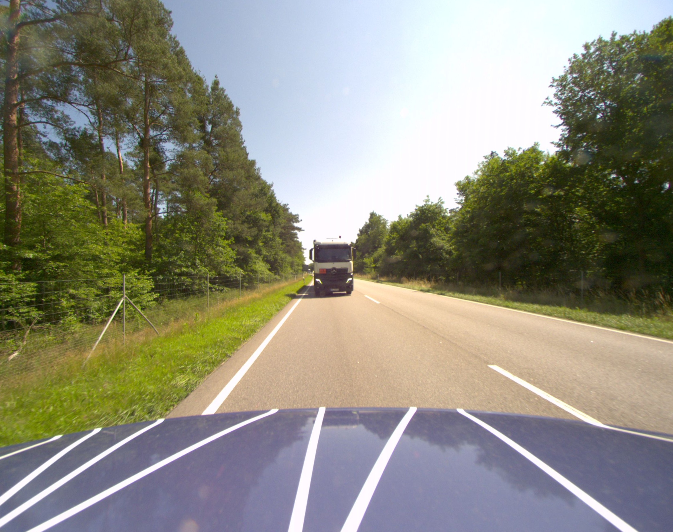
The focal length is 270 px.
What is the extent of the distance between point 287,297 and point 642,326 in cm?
1399

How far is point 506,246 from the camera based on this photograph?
2052 centimetres

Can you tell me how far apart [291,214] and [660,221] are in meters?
65.8

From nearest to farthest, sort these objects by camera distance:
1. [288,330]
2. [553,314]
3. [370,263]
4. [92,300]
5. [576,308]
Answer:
[288,330] → [553,314] → [576,308] → [92,300] → [370,263]

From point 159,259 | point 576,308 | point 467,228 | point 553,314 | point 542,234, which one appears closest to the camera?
point 553,314

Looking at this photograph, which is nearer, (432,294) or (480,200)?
(432,294)

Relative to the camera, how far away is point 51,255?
12.0m

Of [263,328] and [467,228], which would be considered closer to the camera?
[263,328]

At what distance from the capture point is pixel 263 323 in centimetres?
840

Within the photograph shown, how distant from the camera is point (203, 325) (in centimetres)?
777

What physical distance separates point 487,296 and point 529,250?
7.72 metres

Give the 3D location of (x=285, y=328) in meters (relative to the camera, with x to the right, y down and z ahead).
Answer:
(-1.57, 1.87, 7.98)

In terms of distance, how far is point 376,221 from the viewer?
8033cm

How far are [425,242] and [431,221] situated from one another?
526 centimetres

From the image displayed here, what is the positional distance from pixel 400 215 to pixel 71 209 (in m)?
43.7

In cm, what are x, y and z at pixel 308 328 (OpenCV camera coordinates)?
(-85, 186, 788)

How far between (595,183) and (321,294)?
18.7 m

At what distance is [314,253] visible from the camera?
1683cm

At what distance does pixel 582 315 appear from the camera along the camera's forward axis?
906cm

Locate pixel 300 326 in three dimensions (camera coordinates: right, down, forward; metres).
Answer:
(-1.14, 1.88, 8.18)

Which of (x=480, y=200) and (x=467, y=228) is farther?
(x=467, y=228)

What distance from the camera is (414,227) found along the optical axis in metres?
35.5

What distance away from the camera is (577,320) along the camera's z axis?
7.77 m
